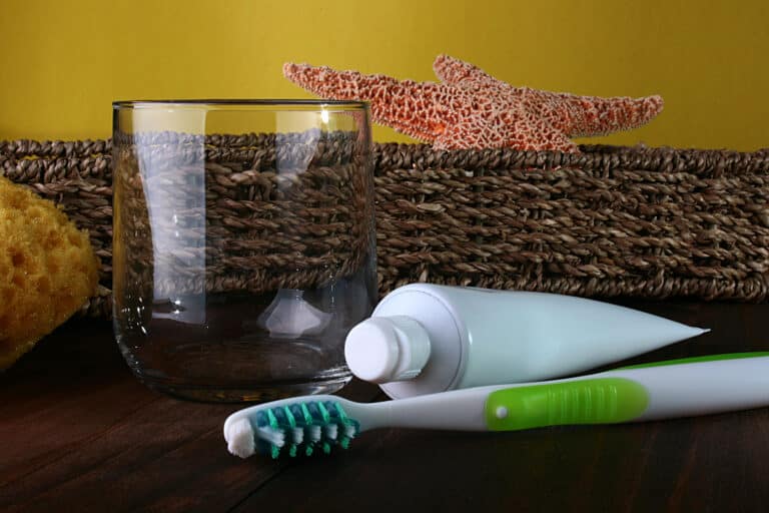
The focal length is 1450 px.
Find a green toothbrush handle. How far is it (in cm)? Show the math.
Location: (565, 404)
Edge pixels: (485, 412), (647, 396)
Apparent size = √((647 - 485)² + (412 - 396)²) = 163 px
True size ≈ 4.3 cm
Distance = focal length × true size / apparent size = 1450 × 4.3 / 163 = 38.3 cm
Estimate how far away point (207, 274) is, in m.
0.406
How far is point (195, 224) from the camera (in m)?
0.404
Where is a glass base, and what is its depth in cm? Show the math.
Location: (243, 390)
Edge pixels: (141, 382), (351, 378)
Apparent size = √((351 - 141)² + (382 - 378)²) = 210 px
True size ≈ 5.9 cm
Distance = focal length × true size / apparent size = 1450 × 5.9 / 210 = 40.7 cm
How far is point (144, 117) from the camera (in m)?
0.406
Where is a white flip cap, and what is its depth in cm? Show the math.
Location: (387, 349)
Edge pixels: (344, 354), (429, 344)
Apparent size = √((429 - 344)² + (354 - 344)²) = 86 px
True size ≈ 2.3 cm
Distance = focal length × true size / apparent size = 1450 × 2.3 / 86 = 38.8 cm
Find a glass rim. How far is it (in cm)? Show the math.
Location: (238, 104)
Edge pixels: (112, 104), (366, 104)
Apparent size = 366 - 112 = 254 px
True size ≈ 7.0 cm
Distance = focal length × true size / apparent size = 1450 × 7.0 / 254 = 40.0 cm
